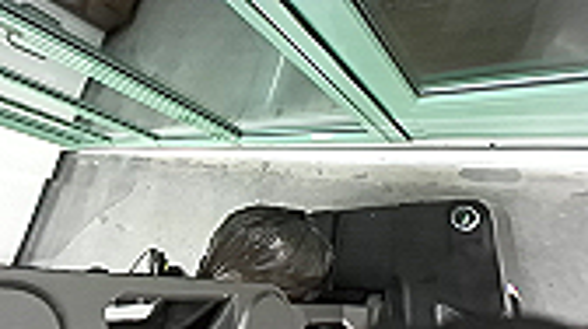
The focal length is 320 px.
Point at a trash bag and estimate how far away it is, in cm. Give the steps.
Location: (267, 246)
Edges: (213, 236), (329, 262)
Apparent size = √((329 - 213)² + (262 - 236)²) = 119 px
Physical size ≈ 24.8 cm
Depth = focal length · physical size / apparent size = 320 · 24.8 / 119 = 66.7 cm
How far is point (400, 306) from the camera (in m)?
0.751
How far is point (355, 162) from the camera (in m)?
1.225
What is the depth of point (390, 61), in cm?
72.9
